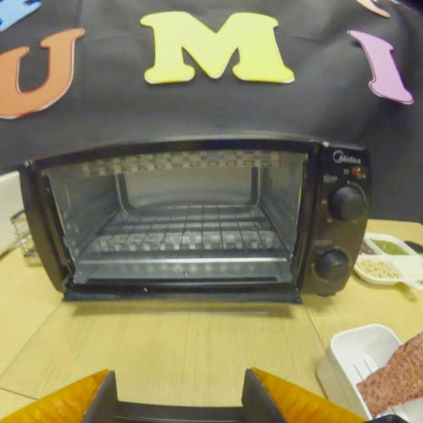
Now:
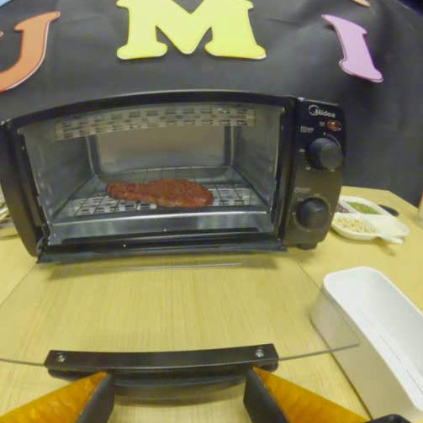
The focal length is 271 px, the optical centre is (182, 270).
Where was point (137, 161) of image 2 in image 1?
[166, 195]
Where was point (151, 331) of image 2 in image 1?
[162, 377]
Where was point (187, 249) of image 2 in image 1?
[206, 296]
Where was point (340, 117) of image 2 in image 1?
[365, 162]
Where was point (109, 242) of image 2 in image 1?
[131, 285]
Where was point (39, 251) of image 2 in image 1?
[65, 289]
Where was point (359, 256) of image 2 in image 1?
[379, 303]
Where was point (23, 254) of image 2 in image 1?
[51, 288]
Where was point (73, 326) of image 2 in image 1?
[92, 365]
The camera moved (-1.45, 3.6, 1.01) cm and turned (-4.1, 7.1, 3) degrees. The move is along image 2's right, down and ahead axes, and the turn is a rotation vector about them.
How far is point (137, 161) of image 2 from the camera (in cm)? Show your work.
In image 1: (166, 195)
Lens distortion: too large to triangulate
Depth by eye ≈ 41.3 cm
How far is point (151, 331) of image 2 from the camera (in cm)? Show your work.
In image 1: (162, 377)
Lens distortion: too large to triangulate
Depth by eye ≈ 21.3 cm
